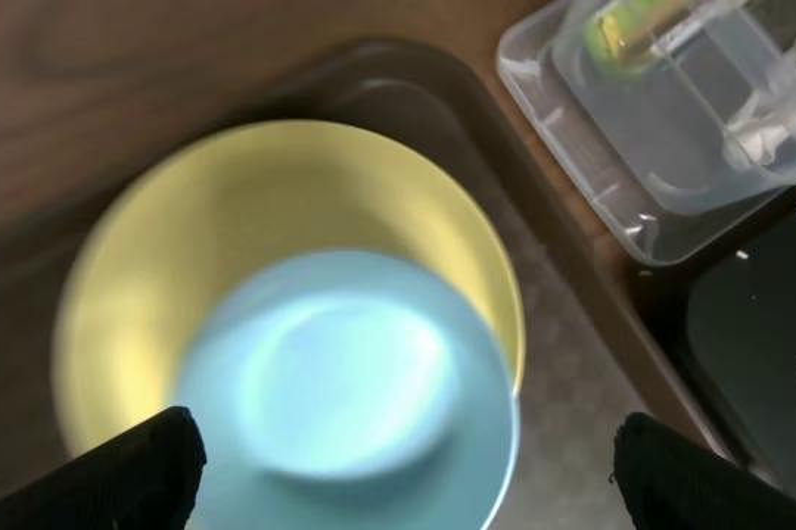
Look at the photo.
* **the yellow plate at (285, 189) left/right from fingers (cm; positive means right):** -5.6
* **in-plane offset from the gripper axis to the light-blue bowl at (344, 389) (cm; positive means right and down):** (-2.8, 6.9)
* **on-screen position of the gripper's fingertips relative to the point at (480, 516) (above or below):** above
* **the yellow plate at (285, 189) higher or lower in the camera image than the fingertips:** higher
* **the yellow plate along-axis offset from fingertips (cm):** 14.0
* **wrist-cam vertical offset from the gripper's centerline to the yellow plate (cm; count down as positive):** -0.8
